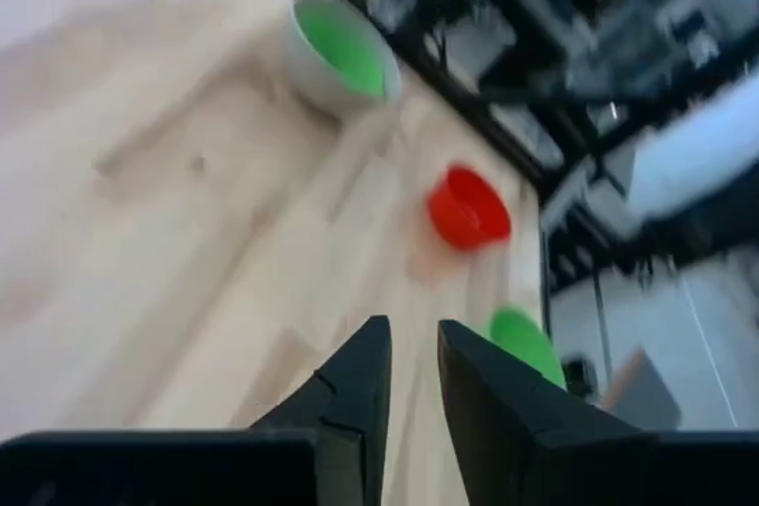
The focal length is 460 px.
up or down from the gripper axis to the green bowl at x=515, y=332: Down.
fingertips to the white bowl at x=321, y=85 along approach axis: 35.6cm.
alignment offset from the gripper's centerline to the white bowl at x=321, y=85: 6.0cm to the left, then 6.2cm up.
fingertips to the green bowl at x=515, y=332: 38.6cm.
